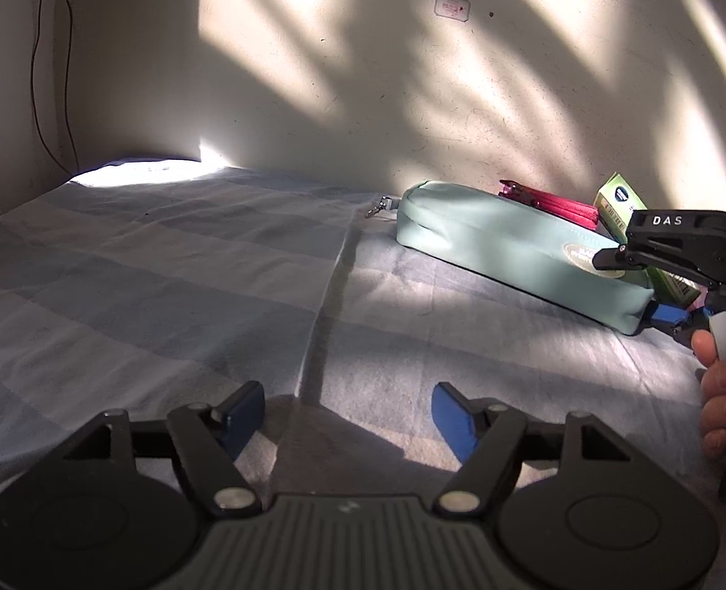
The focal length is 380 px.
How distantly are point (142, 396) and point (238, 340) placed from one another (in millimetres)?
58

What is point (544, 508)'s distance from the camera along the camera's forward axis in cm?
5.2

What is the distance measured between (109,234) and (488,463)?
311mm

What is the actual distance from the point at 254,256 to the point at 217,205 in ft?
0.331

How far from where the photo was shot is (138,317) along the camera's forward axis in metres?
0.187

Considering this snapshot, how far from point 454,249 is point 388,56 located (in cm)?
21.7

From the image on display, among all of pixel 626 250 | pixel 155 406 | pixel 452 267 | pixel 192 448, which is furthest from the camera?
pixel 452 267

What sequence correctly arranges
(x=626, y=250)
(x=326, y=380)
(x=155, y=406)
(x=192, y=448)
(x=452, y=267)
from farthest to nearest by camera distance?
(x=452, y=267)
(x=626, y=250)
(x=326, y=380)
(x=155, y=406)
(x=192, y=448)

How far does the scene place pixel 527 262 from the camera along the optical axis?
0.245m

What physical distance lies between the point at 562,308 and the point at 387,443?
18.0 centimetres

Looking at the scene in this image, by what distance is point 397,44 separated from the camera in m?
0.319

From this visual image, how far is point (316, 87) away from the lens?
14.18 inches

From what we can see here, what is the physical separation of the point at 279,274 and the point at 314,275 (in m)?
0.022

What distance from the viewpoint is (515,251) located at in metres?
0.246

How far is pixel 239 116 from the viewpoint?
393mm

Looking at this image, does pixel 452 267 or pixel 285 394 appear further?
pixel 452 267

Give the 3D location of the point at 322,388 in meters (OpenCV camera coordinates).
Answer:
(-0.018, 0.043, 0.170)

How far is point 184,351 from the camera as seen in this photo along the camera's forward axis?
0.173 meters

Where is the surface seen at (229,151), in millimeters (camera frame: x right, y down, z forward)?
(-161, -176, 421)

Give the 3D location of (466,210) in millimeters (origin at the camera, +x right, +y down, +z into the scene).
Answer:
(78, -64, 275)

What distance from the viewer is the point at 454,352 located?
0.661 ft

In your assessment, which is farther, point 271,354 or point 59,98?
point 59,98

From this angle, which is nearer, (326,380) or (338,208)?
(326,380)
